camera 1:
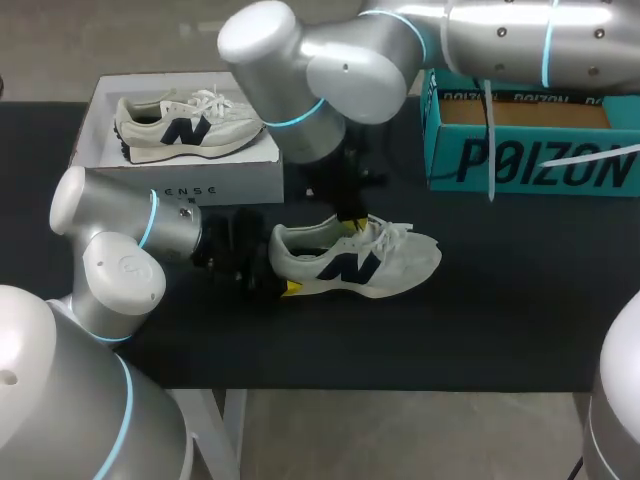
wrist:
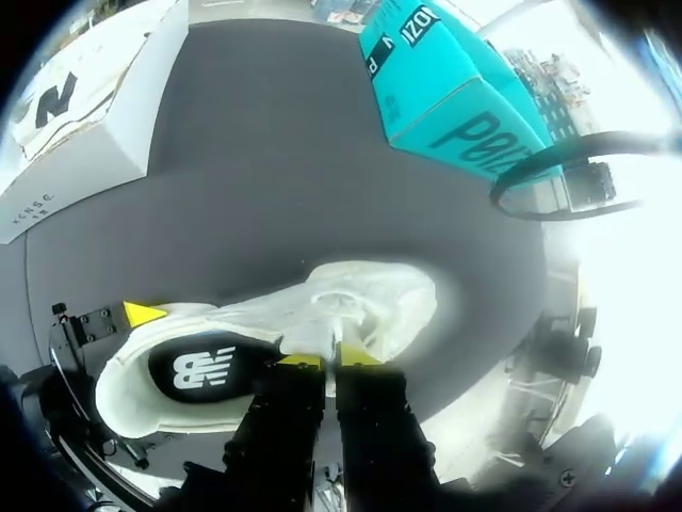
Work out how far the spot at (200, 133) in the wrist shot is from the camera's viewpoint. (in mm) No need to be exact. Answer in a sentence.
The camera is separated from the spot at (200, 133) in the wrist shot by 180 millimetres.
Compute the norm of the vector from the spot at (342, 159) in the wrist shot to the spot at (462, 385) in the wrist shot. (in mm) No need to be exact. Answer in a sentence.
From the spot at (342, 159) in the wrist shot to the spot at (462, 385) in the wrist shot it is 397 millimetres.
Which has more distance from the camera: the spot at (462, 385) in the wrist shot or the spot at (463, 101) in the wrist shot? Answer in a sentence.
Ranking the spot at (463, 101) in the wrist shot and the spot at (462, 385) in the wrist shot by depth, the farther comes out as the spot at (462, 385) in the wrist shot.
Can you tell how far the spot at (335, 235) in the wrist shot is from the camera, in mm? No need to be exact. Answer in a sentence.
The depth of the spot at (335, 235) in the wrist shot is 228 millimetres.
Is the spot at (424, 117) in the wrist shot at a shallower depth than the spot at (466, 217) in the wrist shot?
yes
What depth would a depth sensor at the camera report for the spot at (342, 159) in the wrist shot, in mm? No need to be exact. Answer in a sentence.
The range from the camera to the spot at (342, 159) in the wrist shot is 238 millimetres.
